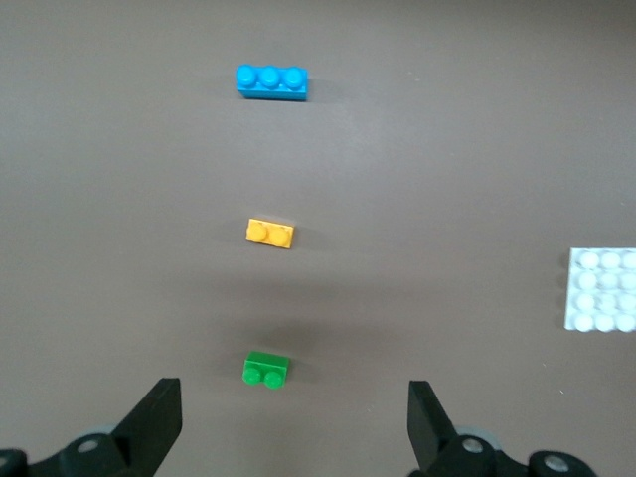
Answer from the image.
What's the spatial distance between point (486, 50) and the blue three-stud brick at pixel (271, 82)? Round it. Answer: approx. 31 cm
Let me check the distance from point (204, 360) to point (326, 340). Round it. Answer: approx. 20 cm
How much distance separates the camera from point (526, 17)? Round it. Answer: approx. 54 cm
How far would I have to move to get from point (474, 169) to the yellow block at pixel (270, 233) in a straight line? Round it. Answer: approx. 31 cm
